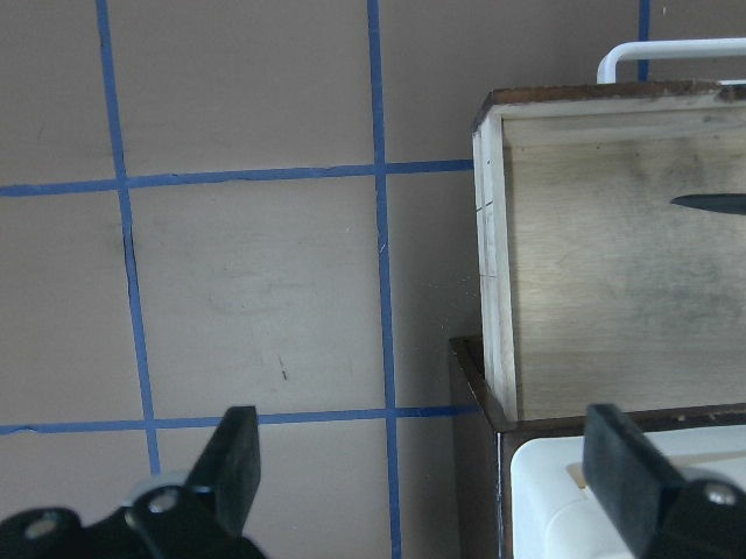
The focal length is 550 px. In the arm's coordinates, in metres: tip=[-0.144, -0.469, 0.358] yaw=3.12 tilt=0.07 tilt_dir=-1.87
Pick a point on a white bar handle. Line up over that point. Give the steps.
White bar handle: at (692, 47)
Going straight down, the gripper lands at: (396, 265)
Offset right in the image ≈ 0.195 m
Offset up in the image ≈ 0.157 m
Image right, in the arm's axes = (cos(yaw), sin(yaw)) = (cos(3.12), sin(3.12)) = (-1.000, 0.022)
Image up, in the arm's axes = (-sin(yaw), cos(yaw)) = (-0.022, -1.000)
Move = offset right × image right + offset up × image up = 0.195 × (-1.000, 0.022) + 0.157 × (-0.022, -1.000) = (-0.198, -0.153) m
Goal = tip + move = (-0.144, -0.469) + (-0.198, -0.153) = (-0.342, -0.622) m
Length of the move = √((-0.198)² + (-0.153)²) = 0.250 m
Already lined up (within 0.02 m)? 0.250 ≥ 0.02, so no
